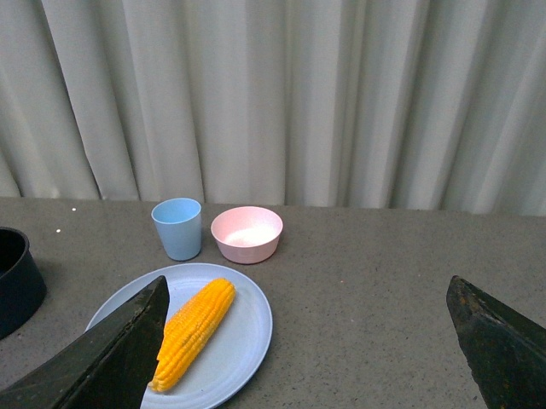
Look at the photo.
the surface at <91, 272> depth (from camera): 0.540 m
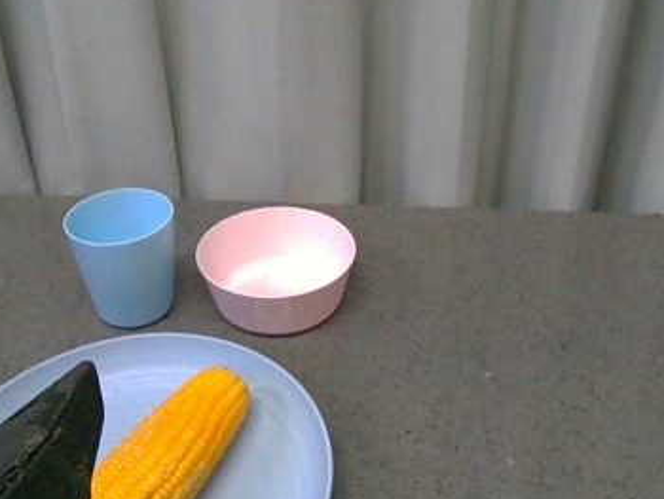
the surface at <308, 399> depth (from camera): 0.461 m
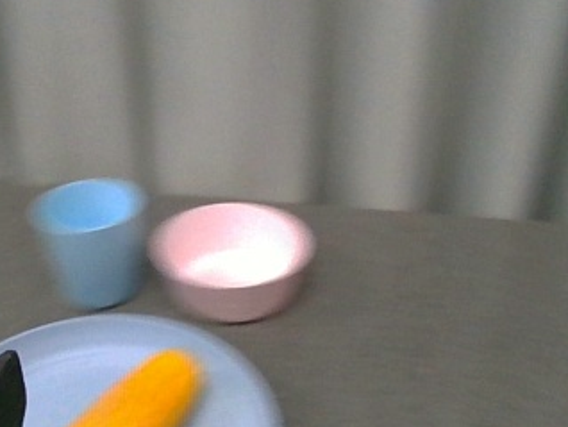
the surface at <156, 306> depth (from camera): 0.552 m
